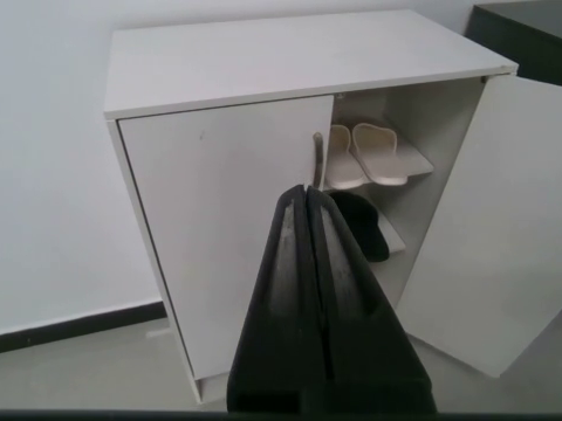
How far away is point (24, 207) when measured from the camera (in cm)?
64.6

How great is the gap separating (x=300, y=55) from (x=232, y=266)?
0.275 meters

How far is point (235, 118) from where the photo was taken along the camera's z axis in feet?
1.226

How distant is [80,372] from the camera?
0.835 metres

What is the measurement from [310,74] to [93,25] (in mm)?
316

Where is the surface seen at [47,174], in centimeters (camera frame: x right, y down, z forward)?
(-37.9, -5.8, 61.9)

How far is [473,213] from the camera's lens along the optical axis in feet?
1.836

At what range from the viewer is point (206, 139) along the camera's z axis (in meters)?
0.378

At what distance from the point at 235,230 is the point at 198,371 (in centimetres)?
34.7

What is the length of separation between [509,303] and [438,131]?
0.997 ft

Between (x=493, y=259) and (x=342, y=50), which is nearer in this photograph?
(x=342, y=50)

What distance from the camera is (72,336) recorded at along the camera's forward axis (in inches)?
34.75

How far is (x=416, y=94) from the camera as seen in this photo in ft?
2.016

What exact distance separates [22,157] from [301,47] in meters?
0.458

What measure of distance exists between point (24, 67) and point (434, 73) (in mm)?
521

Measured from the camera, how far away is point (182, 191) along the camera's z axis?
0.408 metres

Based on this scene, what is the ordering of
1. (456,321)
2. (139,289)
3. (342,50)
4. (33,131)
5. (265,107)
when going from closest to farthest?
(265,107) < (342,50) < (33,131) < (456,321) < (139,289)

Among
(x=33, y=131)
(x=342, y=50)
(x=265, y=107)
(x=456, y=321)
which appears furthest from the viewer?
(x=456, y=321)

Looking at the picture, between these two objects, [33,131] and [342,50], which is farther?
[33,131]

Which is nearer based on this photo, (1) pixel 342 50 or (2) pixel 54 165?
(1) pixel 342 50

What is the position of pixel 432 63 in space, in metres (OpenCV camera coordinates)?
(0.167, -0.162, 0.429)

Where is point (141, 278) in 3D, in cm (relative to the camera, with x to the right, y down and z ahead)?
(-30.7, 15.0, 83.9)

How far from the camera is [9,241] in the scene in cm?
68.3
